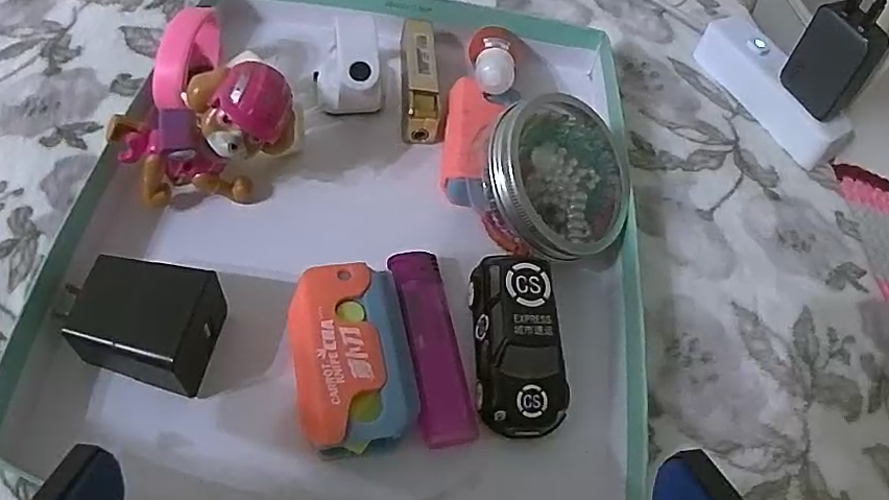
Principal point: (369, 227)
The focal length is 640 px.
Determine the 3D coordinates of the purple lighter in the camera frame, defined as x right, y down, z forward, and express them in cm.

1.9, 3.3, 23.9

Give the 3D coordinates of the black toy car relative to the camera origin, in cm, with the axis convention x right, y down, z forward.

4.9, 3.0, 22.6

